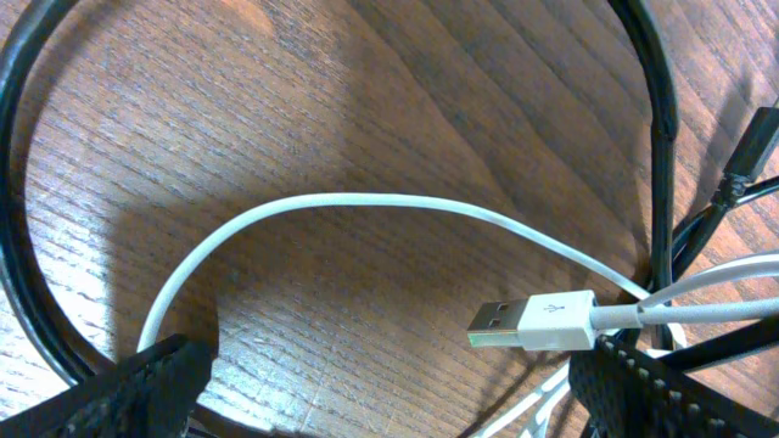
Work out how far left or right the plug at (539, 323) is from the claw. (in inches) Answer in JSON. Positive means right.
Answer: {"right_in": 1.4}
